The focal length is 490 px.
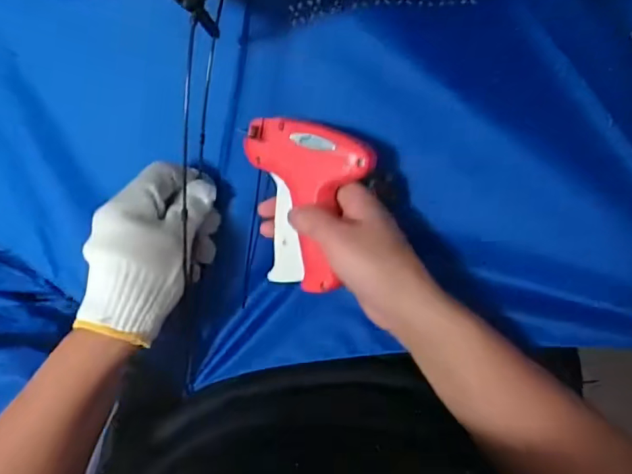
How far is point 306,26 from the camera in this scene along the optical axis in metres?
0.357

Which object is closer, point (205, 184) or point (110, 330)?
point (110, 330)

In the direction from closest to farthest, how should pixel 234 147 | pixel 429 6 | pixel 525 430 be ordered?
pixel 525 430 → pixel 429 6 → pixel 234 147

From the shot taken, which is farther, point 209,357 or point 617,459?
point 209,357

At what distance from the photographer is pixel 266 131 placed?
1.166 feet

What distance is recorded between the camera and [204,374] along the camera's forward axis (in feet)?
1.286

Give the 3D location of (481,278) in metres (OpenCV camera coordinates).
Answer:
(0.116, 0.029, 0.344)

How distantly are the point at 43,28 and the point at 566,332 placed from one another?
453 millimetres

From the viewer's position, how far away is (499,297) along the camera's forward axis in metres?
0.340

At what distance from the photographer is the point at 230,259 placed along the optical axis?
0.400 m

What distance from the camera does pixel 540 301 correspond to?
0.333m

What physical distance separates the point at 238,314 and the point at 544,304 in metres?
0.229

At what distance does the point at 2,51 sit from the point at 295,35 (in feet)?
0.806

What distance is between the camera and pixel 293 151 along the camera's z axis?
13.54 inches

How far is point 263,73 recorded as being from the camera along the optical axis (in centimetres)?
37.0

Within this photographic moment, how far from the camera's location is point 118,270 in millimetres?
325

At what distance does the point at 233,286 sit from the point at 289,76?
0.561ft

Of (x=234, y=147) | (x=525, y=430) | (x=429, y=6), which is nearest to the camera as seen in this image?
(x=525, y=430)

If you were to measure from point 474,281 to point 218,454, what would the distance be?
0.710 ft

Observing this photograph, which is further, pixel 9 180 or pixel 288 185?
pixel 9 180

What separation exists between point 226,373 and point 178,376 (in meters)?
0.039

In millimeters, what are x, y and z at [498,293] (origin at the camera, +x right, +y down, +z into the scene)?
(127, 40, 341)

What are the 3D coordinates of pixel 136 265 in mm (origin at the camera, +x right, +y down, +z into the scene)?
(-119, 19, 326)
